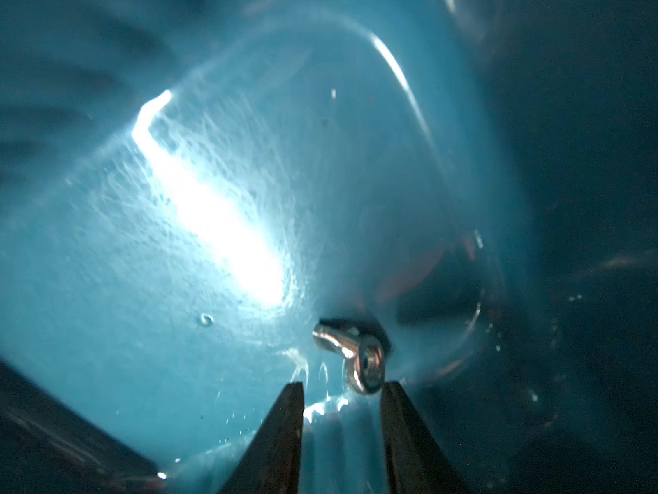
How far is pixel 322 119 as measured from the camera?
3.19 inches

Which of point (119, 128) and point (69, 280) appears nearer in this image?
point (119, 128)

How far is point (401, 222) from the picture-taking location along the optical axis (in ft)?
0.32

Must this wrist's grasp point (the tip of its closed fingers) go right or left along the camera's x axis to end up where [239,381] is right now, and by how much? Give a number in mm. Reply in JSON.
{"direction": "left", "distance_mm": 45}

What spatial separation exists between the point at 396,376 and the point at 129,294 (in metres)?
0.12

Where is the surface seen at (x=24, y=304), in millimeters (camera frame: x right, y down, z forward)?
(-121, 21, 115)

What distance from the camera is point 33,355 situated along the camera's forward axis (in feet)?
0.41

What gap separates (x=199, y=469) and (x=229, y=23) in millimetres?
187

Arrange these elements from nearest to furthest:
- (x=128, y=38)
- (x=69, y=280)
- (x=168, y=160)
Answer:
(x=128, y=38) < (x=168, y=160) < (x=69, y=280)

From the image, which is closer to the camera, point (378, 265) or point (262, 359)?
point (378, 265)

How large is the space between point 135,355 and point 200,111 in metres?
0.10

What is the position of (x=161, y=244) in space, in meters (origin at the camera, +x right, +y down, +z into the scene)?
(-0.060, -0.001, 0.102)

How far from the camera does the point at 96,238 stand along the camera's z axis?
10.2cm

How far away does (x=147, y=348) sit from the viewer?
4.87 inches

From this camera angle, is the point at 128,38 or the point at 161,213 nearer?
the point at 128,38

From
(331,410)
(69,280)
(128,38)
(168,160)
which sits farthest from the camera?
(331,410)

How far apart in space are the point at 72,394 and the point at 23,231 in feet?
0.26

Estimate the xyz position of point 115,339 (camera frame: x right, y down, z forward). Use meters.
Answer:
(-0.091, 0.037, 0.123)

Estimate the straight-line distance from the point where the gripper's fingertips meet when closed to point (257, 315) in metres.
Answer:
0.04

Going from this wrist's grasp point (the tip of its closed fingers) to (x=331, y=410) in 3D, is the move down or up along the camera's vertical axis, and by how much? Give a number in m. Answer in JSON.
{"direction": "down", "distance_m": 0.023}

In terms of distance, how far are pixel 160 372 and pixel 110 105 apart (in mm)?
104

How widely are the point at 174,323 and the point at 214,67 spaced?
0.300 ft

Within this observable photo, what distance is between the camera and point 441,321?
112mm

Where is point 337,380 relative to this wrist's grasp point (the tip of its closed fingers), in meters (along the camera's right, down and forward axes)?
(0.000, 0.008, 0.032)

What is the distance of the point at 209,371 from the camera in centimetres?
12.8

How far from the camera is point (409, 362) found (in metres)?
0.12

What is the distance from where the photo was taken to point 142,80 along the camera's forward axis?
0.08 meters
